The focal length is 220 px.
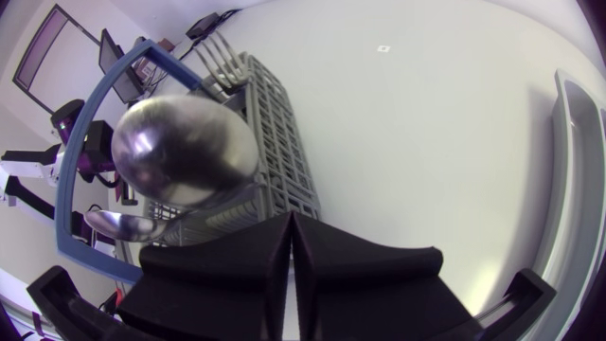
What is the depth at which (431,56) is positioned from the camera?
0.754 ft

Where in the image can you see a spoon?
(185, 152)

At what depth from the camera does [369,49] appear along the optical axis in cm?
28.8

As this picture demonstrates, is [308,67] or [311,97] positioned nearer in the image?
[311,97]

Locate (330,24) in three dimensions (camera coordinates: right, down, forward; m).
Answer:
(0.074, -0.274, 0.369)

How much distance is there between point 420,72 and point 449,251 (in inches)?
8.48

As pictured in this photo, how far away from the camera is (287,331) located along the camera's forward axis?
0.568ft

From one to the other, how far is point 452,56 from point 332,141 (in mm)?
215

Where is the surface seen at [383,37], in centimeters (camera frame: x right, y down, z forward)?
(14.4, -19.8, 28.7)

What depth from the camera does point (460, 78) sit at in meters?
0.196

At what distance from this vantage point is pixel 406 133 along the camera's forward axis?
0.686 ft

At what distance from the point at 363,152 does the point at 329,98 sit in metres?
0.098

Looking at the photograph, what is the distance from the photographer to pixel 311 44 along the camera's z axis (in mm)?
364

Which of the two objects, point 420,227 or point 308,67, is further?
point 308,67

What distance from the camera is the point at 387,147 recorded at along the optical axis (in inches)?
8.41

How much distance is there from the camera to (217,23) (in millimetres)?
800

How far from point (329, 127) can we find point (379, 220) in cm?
12.7

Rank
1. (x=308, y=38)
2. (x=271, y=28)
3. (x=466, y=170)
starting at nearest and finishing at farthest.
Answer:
(x=466, y=170)
(x=308, y=38)
(x=271, y=28)
